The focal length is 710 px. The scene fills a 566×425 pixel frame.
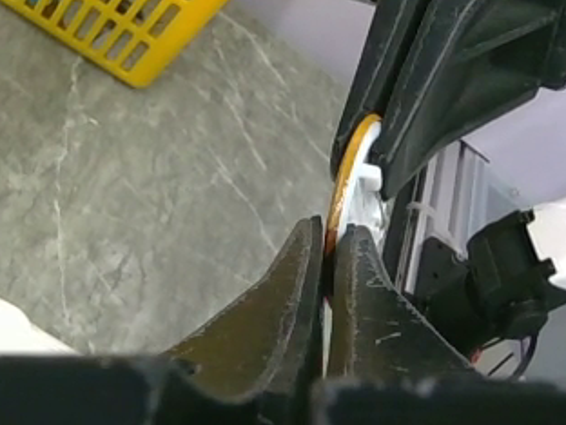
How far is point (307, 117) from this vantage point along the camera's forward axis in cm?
72.6

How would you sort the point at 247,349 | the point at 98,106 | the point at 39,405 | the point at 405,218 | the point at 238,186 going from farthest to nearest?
the point at 405,218
the point at 238,186
the point at 98,106
the point at 247,349
the point at 39,405

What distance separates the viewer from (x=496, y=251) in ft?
1.854

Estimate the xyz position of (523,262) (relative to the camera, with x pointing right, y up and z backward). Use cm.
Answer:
(18.9, -4.0, -54.6)

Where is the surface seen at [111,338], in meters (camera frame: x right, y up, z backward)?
(-0.110, -0.081, -0.486)

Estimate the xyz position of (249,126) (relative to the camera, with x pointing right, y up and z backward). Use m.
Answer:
(-0.030, 0.081, -0.669)

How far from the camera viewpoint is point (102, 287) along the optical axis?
0.501m

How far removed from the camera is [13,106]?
53.9 centimetres

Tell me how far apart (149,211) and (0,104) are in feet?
0.429

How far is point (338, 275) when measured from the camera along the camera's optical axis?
0.114 metres

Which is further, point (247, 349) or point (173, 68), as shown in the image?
point (173, 68)

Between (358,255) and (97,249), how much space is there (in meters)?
0.418

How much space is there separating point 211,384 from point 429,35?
0.108 m

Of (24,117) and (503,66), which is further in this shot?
(24,117)

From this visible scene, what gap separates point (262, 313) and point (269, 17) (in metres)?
0.720

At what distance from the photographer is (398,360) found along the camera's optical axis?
79mm

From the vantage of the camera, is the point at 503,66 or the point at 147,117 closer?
the point at 503,66

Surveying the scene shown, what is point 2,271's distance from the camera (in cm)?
47.0

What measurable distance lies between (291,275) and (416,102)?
6.1 centimetres

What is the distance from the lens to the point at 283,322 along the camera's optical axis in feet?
0.306

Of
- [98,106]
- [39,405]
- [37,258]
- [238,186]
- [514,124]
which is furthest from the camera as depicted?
[514,124]

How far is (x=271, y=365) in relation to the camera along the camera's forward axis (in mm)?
79

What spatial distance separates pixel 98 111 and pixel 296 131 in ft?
0.665
